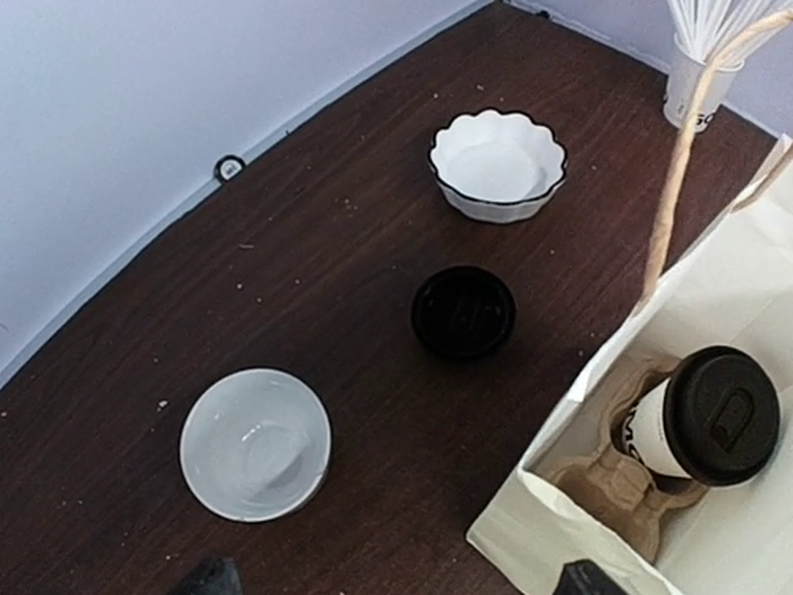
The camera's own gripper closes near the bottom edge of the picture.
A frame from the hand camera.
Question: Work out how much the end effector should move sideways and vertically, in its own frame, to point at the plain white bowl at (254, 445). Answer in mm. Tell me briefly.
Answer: You'd move 115 millimetres left and 178 millimetres down.

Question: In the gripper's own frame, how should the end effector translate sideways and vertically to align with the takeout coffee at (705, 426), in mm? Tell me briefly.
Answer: Go 181 millimetres right and 84 millimetres down.

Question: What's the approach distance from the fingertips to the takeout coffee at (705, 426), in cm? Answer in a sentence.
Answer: The approach-axis offset between the TCP and the takeout coffee at (705, 426) is 15.8 centimetres.

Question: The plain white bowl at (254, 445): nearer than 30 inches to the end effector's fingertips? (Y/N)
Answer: Y

